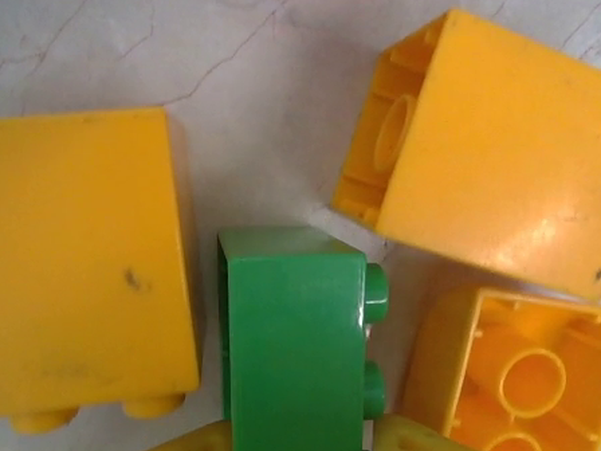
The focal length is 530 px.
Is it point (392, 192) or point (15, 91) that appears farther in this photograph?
point (15, 91)

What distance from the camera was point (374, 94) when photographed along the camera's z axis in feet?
0.317

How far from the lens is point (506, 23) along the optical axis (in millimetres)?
104

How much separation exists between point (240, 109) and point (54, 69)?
0.033 meters

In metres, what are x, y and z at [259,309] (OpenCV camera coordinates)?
(-0.006, 0.011, 0.071)

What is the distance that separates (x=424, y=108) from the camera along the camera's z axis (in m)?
0.071

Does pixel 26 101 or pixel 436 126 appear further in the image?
pixel 26 101

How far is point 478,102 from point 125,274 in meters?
0.052

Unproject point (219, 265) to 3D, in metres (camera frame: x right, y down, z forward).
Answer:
(-0.014, 0.007, 0.094)

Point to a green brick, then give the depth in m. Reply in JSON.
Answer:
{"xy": [297, 373], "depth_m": 0.073}

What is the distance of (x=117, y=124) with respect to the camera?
66 mm

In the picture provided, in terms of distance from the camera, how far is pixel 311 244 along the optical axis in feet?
0.262

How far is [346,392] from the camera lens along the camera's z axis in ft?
0.242

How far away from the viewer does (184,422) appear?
104 millimetres

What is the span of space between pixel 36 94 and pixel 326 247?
0.058 m

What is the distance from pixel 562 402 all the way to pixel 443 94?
65 mm

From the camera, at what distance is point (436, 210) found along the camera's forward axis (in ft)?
0.240
